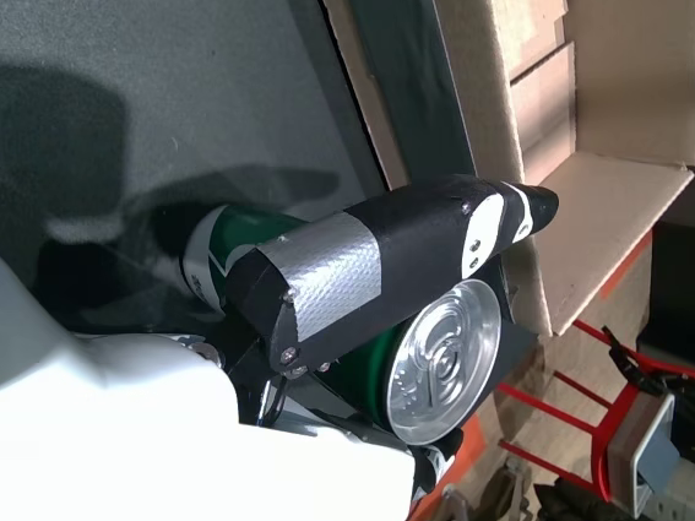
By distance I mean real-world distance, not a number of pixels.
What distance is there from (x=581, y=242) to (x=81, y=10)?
28.2cm

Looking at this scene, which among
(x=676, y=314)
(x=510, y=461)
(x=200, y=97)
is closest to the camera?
(x=200, y=97)

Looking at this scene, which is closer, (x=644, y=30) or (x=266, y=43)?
(x=266, y=43)

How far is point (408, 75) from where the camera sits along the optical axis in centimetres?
20.8

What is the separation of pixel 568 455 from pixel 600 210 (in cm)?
269.0

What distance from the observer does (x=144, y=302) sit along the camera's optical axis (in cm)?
21.0

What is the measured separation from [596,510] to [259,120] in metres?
2.069

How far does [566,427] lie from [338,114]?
265.1 cm

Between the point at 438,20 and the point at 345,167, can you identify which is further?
the point at 345,167

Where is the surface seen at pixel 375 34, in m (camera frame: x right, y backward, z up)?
(0.012, -0.208, 0.097)

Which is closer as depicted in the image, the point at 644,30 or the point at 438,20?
the point at 438,20

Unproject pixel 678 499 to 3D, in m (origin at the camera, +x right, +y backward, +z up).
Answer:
(2.193, -3.101, -1.585)

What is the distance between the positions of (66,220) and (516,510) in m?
2.344

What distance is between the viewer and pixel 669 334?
114.72 inches

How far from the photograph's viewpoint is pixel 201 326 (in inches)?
9.13

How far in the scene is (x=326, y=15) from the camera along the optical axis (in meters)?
0.229

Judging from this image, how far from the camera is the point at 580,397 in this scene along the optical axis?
2464 mm

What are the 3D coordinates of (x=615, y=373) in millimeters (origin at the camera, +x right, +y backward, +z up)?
(1543, -2717, -649)

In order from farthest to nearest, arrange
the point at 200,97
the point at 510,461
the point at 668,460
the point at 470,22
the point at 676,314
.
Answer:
the point at 676,314, the point at 510,461, the point at 668,460, the point at 200,97, the point at 470,22

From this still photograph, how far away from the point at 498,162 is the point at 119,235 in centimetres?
15.7

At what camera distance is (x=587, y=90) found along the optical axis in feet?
1.136

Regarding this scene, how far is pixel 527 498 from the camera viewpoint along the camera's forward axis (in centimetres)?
214.6

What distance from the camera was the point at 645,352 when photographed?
292.9 cm
